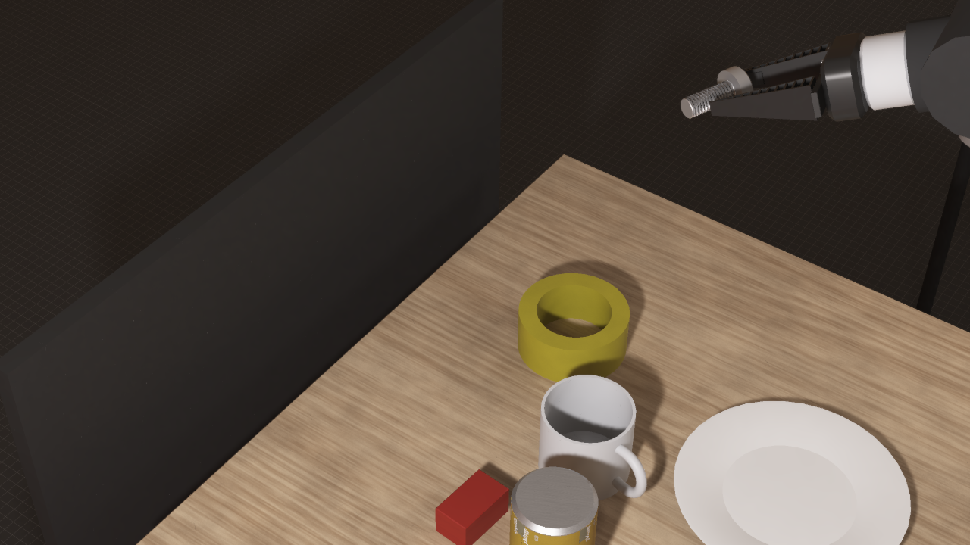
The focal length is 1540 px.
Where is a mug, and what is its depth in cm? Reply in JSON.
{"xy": [591, 421], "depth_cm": 147.9}
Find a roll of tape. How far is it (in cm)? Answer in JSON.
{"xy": [578, 304], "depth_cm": 159.5}
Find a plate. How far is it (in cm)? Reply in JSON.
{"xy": [790, 480], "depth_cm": 144.6}
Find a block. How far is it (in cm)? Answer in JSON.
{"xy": [472, 509], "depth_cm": 138.1}
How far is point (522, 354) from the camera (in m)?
1.560
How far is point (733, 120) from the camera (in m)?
3.401
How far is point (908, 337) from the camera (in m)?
1.593
